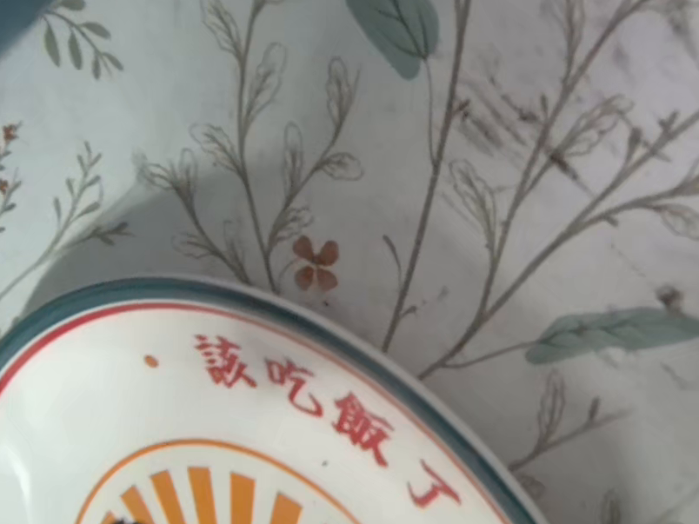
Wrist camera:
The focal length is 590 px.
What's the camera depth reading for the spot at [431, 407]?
around 107 mm
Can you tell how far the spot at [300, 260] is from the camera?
around 127 mm
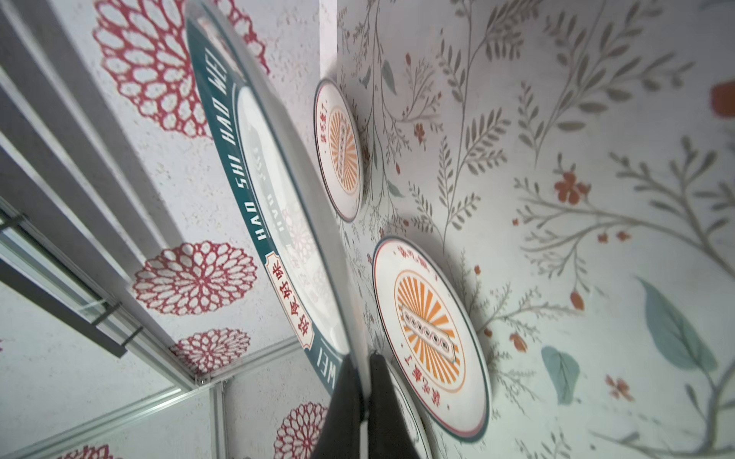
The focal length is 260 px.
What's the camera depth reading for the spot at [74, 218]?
around 351 mm
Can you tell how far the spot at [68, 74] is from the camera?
around 269 mm
